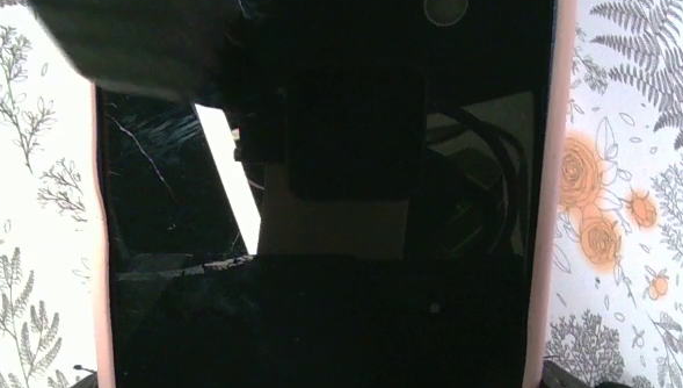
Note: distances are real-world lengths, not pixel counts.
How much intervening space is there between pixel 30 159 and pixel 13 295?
5.2 cm

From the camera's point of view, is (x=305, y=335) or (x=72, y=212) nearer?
(x=305, y=335)

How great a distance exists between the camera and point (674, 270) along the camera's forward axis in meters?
0.30

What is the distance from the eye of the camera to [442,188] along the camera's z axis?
78 millimetres

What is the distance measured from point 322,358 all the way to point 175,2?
57 mm

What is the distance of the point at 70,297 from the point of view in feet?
0.60

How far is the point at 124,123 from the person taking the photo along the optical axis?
0.07 m

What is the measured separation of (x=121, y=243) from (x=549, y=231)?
0.222ft

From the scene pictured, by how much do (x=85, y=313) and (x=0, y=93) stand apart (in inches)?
3.58

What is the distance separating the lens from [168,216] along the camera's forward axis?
77mm

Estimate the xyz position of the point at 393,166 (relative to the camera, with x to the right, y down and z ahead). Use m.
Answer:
(0.008, -0.004, 0.077)

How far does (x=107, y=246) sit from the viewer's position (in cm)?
7.7

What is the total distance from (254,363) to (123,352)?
0.02 metres

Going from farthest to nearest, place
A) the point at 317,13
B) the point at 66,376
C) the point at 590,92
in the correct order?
the point at 590,92, the point at 66,376, the point at 317,13

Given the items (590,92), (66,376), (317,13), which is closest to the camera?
(317,13)

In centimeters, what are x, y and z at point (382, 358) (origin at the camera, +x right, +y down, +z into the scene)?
(0.6, 2.7, 8.0)

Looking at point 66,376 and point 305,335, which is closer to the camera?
point 305,335

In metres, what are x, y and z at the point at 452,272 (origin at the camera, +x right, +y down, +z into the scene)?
(0.017, 0.012, 0.079)

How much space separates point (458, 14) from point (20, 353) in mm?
189

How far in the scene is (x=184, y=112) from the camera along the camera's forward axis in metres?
0.07

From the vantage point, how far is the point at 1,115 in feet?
0.60

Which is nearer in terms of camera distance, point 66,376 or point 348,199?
point 348,199

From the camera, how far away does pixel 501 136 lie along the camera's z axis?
77mm
